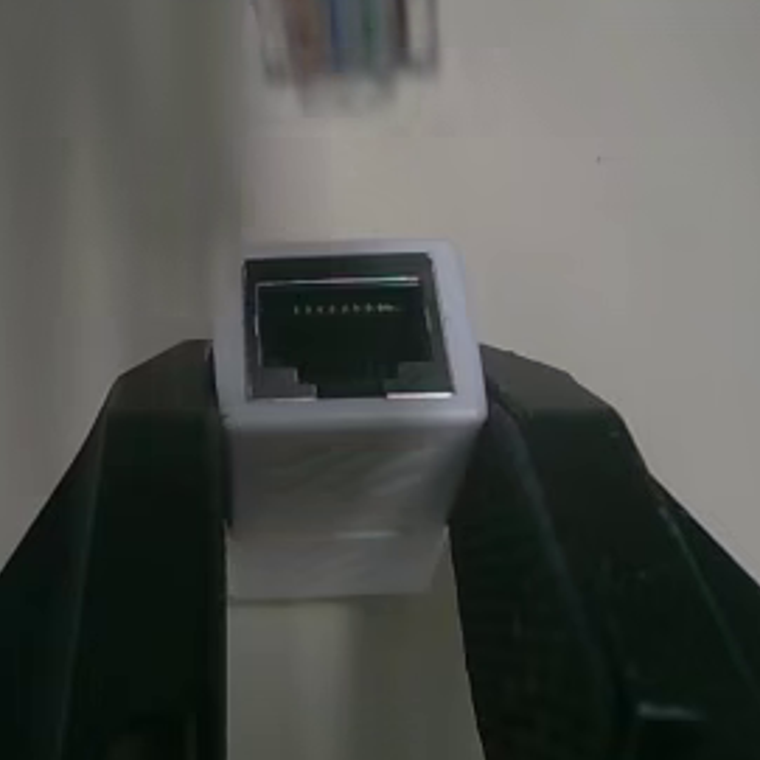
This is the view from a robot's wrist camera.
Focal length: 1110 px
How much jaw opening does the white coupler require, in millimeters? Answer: 19
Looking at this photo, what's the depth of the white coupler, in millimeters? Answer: 81
